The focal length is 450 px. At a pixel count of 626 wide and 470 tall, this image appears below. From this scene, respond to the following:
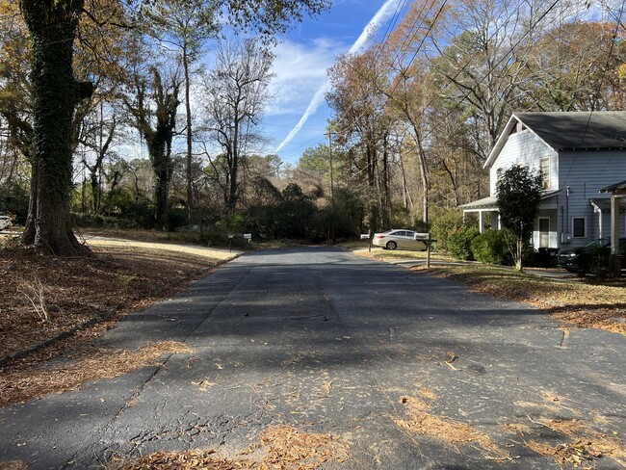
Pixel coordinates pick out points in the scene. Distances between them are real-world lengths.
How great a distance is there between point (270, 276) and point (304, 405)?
37.2 ft

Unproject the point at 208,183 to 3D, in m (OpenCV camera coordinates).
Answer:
(-11.04, -5.44, 47.03)

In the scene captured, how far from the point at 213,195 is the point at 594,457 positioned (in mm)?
45922

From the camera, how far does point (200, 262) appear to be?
827 inches

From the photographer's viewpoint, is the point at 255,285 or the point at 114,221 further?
the point at 114,221

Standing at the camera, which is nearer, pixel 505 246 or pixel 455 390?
pixel 455 390

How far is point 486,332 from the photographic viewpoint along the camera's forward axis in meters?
6.99

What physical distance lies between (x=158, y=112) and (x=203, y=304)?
3334 cm

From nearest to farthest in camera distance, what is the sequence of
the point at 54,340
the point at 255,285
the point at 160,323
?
the point at 54,340 → the point at 160,323 → the point at 255,285

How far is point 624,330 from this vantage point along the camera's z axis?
6.97 metres

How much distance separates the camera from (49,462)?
123 inches

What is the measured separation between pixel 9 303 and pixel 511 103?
116 feet

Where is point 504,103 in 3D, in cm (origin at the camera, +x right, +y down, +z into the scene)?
(1387, -954, 3231)

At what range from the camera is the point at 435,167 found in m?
51.7

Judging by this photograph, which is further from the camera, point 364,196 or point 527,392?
point 364,196

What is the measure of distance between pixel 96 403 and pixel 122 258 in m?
12.7

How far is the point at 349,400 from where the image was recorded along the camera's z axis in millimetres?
4191

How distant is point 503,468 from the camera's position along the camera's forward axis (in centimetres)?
302

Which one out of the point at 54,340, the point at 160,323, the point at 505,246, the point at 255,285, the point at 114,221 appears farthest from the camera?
the point at 114,221

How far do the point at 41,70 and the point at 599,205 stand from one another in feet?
73.0

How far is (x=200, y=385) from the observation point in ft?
15.3

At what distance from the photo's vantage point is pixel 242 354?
18.9 ft

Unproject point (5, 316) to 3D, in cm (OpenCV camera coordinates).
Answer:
(-505, 133, 730)
